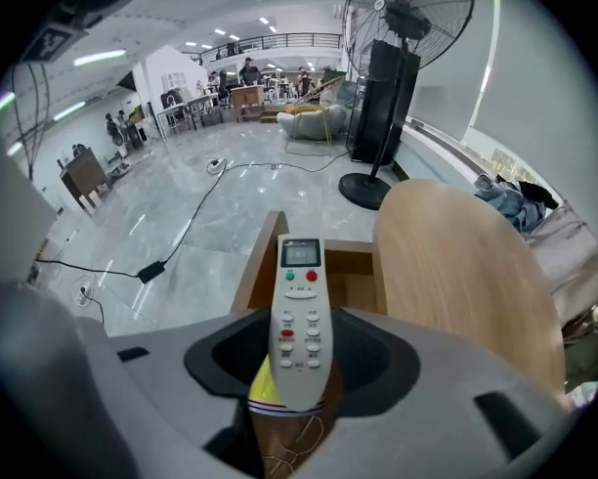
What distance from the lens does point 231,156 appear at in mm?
1335

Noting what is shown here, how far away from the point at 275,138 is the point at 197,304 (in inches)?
79.08

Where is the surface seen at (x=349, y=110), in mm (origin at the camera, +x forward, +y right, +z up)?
(1390, 614, 1565)

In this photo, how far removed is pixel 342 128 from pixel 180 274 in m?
2.204

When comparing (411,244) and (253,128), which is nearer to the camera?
(411,244)

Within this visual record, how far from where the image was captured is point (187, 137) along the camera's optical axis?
7.320ft

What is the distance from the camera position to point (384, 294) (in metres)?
0.098

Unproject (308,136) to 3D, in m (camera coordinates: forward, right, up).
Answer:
(1.598, 0.115, 1.281)

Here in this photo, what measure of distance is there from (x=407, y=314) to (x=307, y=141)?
2.016 metres

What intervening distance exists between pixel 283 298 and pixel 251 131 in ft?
8.900

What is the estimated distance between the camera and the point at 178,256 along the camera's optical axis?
23.94 inches

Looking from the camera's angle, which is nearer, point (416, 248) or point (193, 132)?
point (416, 248)

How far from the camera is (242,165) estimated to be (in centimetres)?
119.3

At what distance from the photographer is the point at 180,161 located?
1.374 metres

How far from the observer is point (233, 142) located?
5.473ft

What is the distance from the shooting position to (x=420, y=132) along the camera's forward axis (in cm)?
100.8

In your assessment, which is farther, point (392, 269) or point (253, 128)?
point (253, 128)
